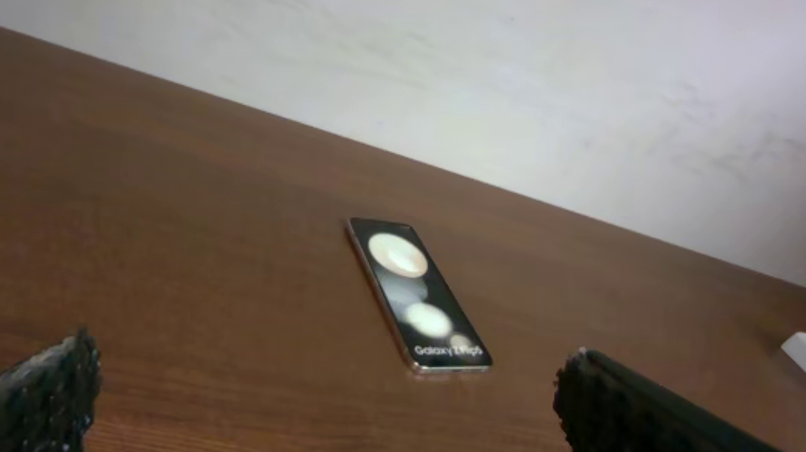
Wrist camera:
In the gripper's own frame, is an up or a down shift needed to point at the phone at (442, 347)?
Down
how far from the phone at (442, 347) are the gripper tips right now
About 29 centimeters
